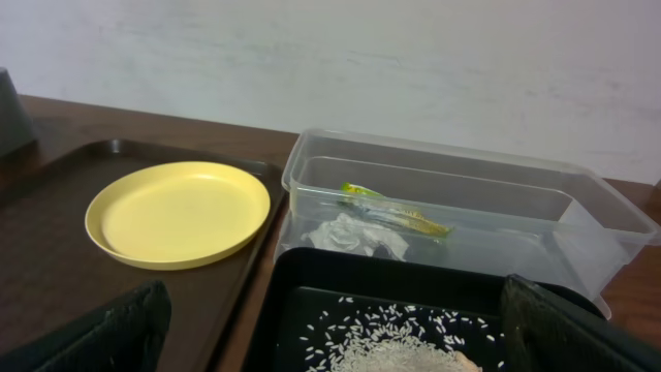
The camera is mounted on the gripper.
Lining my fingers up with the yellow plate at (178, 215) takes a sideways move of 6.7 inches left.
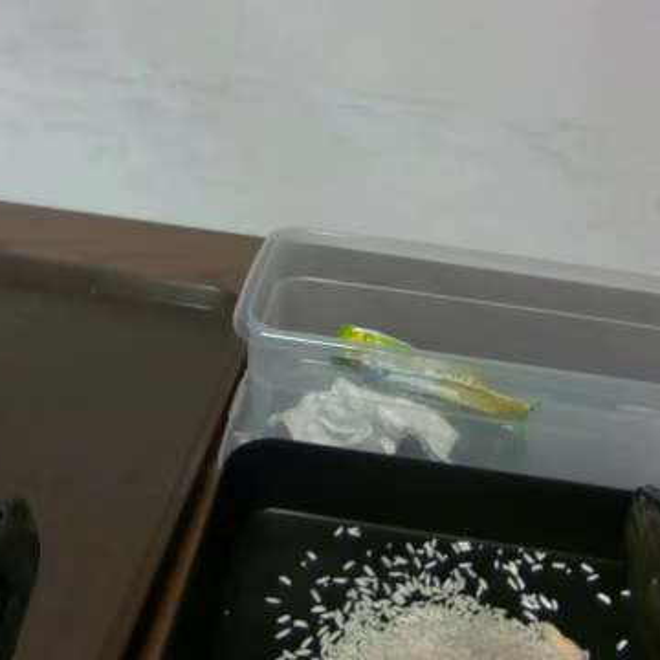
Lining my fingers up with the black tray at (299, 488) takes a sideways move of 0.4 inches left.
